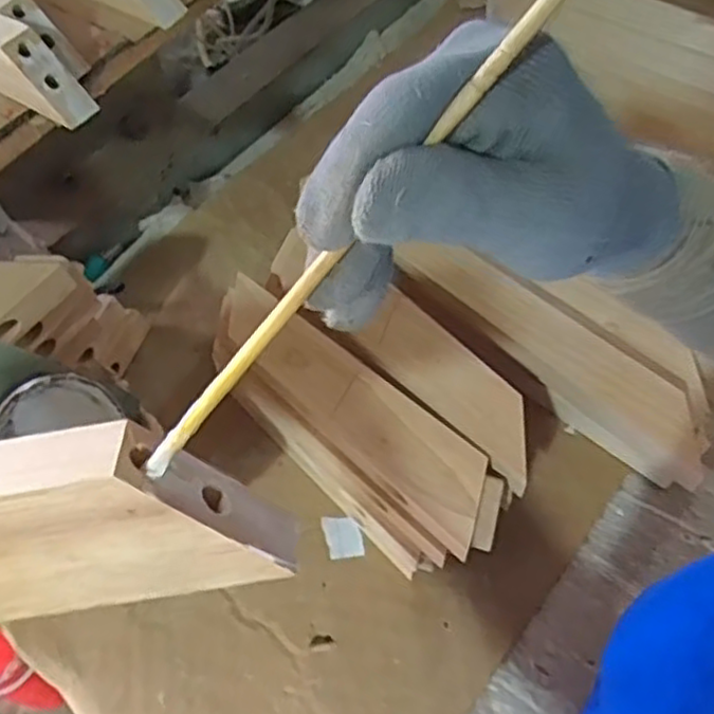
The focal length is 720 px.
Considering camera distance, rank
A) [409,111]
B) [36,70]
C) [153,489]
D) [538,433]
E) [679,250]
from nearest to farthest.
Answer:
[409,111] → [153,489] → [679,250] → [36,70] → [538,433]

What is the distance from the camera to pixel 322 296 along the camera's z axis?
20.6 cm

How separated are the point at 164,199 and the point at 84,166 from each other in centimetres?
10.1

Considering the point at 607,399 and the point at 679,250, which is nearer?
the point at 679,250

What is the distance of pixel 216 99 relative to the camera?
0.892 metres

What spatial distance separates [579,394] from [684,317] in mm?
302

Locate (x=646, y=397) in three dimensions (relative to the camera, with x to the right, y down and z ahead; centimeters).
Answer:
(23.4, 3.2, 59.6)

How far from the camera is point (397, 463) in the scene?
542 mm

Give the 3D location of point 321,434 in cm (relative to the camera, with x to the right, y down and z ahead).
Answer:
(-2.9, 6.1, 58.5)

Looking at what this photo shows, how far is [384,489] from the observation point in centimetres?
55.9

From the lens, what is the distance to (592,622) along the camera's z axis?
59.5 centimetres

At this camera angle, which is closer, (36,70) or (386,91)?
(386,91)

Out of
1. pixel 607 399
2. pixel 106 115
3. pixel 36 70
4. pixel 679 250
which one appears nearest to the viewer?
pixel 679 250

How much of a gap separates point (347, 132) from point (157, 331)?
0.609 meters

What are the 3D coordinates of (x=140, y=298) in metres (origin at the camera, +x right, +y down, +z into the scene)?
(-0.234, -0.063, 0.772)

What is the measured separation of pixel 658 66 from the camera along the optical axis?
774mm

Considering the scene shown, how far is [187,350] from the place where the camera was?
0.751 meters

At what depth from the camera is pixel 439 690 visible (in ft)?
1.887

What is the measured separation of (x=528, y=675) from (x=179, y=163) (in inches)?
26.04

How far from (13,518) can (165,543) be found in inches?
1.85

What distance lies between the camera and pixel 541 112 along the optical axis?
7.37 inches

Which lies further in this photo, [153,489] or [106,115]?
[106,115]

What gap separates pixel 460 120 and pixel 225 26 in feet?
7.819
